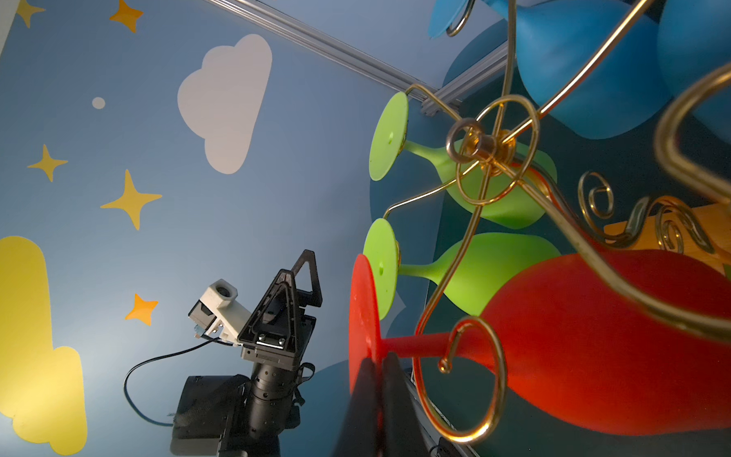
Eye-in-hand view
**Question:** How far into the scene is pixel (293, 258), counting from the camera? Report lengths in cm. Digits only.
**Answer:** 69.0

**Question:** distance pixel (237, 139) and pixel (303, 95)
Report lengths in cm. Digits only.
**Answer:** 18.9

**Question:** Roughly how far is pixel (293, 258) from pixel (545, 40) in the actual scene? Report lengths in cm. Digits only.
**Answer:** 61.9

**Question:** Length of the straight line joining pixel (92, 80) and pixel (291, 220)? Report lengths in cm. Digits only.
**Answer:** 46.1

**Question:** depth of pixel (237, 139)
Report lengths in cm. Digits only.
**Answer:** 63.6

**Question:** I'd like the distance from the camera to pixel (545, 40). Report lengths in cm. Digits only.
**Answer:** 18.6

**Question:** What is the distance between the camera and pixel (291, 220)? Report lengths in cm. Digits only.
**Answer:** 68.4

**Question:** the camera and pixel (303, 95) more than 28 cm apart? Answer yes or no.
**Answer:** Yes.

